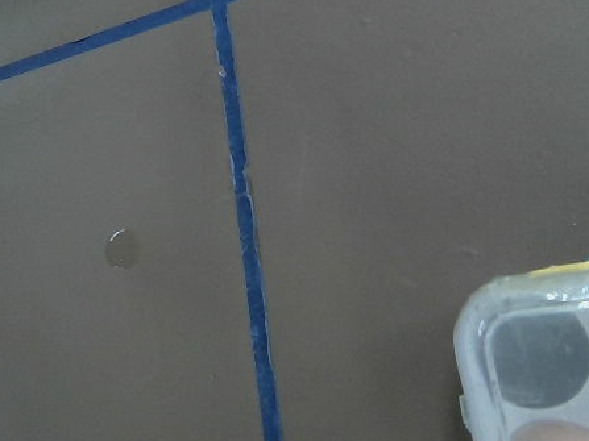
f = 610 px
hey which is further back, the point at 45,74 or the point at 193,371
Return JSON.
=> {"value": "point at 45,74"}
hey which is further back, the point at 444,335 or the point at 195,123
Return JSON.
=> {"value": "point at 195,123"}
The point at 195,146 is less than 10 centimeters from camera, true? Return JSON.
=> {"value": false}
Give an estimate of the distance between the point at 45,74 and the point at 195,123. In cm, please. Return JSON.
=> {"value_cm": 11.6}
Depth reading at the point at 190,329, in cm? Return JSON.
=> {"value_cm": 32.5}
